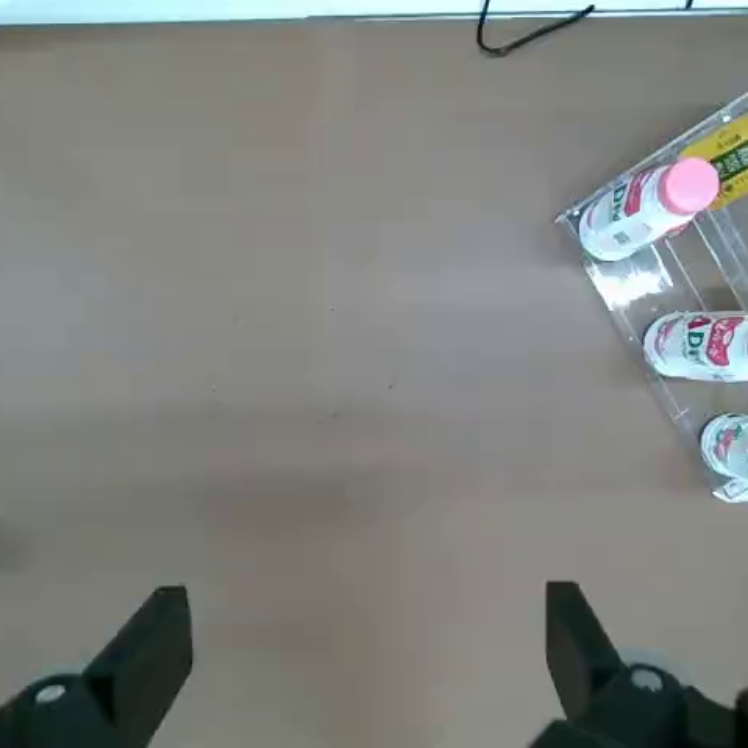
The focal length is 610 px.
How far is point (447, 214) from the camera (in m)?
0.64
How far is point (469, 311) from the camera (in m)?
0.65
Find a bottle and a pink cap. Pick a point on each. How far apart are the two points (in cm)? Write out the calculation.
Bottle: pixel (687, 345), depth: about 53.9 cm
Pink cap: pixel (691, 185), depth: about 43.7 cm
Difference across the image: about 12.1 cm
Depth difference = 53.9 - 43.7 = 10.2 cm
Straight-line distance = sqrt(difference across the image^2 + depth difference^2) = sqrt(12.1^2 + 10.2^2) = 15.8 cm
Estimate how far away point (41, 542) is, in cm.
66.0
